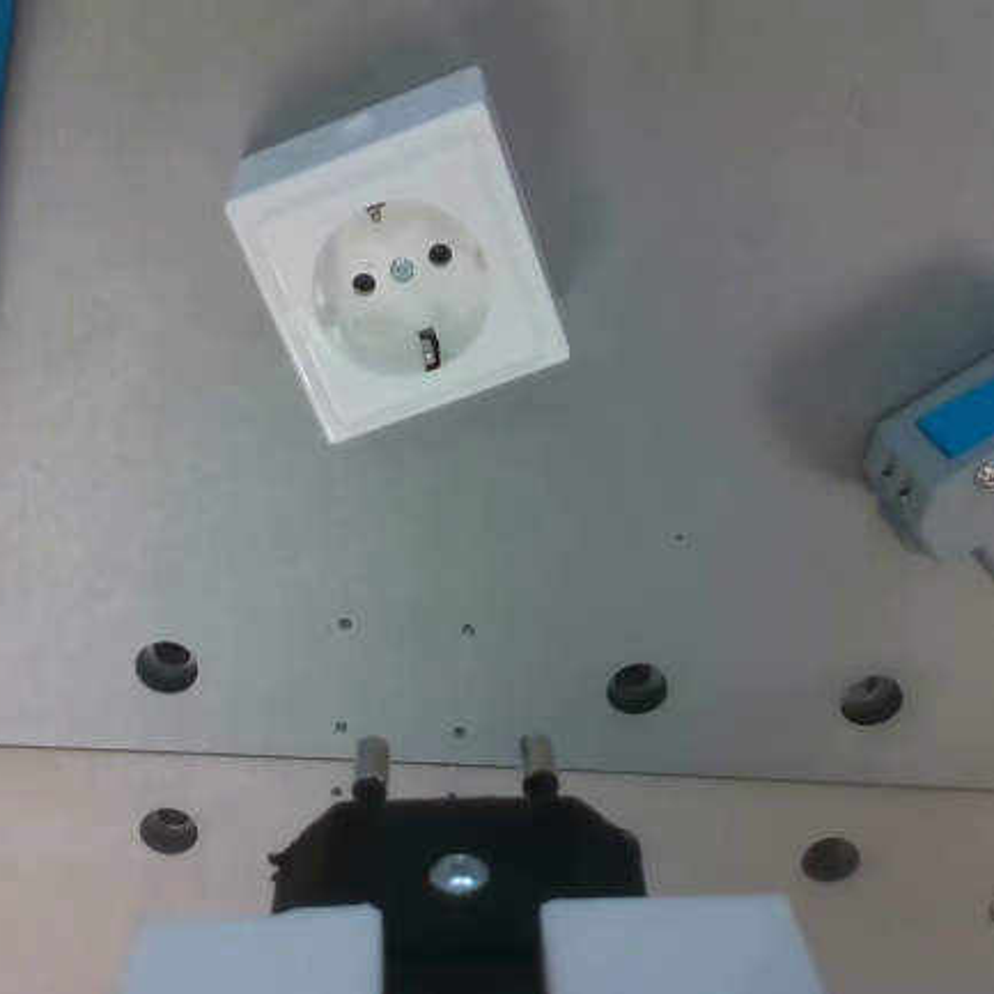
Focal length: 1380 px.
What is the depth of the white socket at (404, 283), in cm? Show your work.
Physical span: about 7.0 cm
Edge pixels: (345, 119), (447, 399)
Span in the image = sqrt((447 - 345)^2 + (399 - 119)^2) = 298 px
Depth = focal length * physical span / span in the image = 1380 * 7.0 / 298 = 32.4 cm
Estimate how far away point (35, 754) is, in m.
0.427
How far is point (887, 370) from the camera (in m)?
0.373
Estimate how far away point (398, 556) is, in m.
0.397
